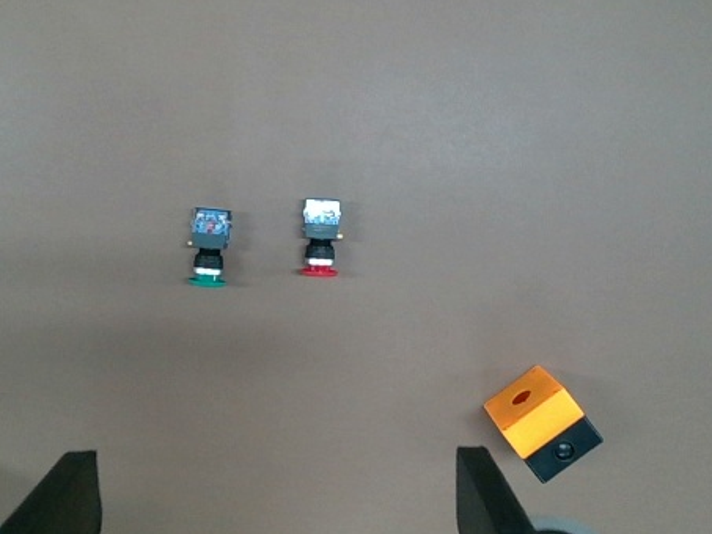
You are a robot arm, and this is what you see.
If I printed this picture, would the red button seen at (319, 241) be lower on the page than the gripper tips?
No.
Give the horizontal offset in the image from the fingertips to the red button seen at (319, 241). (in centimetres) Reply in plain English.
The lateral move that lines the hand up with the red button seen at (319, 241) is 1.7cm to the right.
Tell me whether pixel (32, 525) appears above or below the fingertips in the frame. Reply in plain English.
Pixel (32, 525) appears below the fingertips in the frame.
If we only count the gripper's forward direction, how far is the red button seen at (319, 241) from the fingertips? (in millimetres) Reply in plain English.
Along where the gripper points, the separation between its tips and the red button seen at (319, 241) is 445mm.
